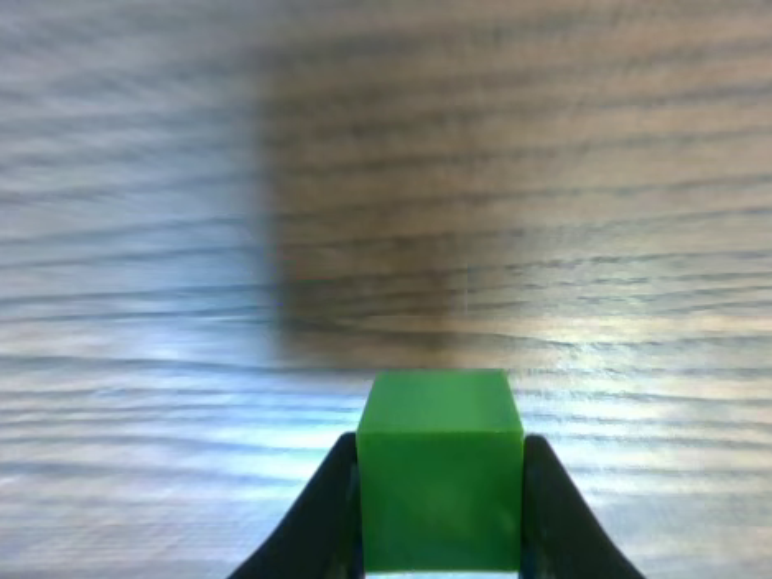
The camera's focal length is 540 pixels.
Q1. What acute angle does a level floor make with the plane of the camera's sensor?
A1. 15°

